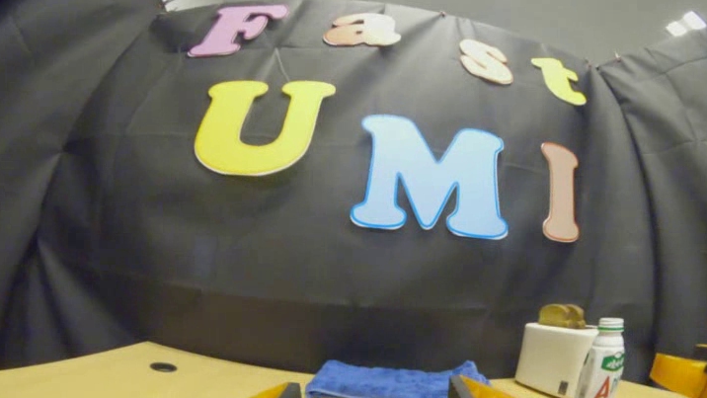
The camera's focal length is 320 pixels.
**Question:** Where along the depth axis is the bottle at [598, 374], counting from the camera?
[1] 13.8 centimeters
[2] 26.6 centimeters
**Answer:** 2

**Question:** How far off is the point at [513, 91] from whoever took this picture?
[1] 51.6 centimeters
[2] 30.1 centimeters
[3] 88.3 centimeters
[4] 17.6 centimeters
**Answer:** 3

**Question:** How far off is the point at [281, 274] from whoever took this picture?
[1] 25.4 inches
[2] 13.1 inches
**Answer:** 1

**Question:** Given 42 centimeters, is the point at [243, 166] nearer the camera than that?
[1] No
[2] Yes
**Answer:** 1

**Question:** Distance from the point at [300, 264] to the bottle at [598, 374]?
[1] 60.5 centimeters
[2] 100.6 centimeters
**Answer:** 1

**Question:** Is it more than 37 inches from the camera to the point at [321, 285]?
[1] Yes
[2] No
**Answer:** 2

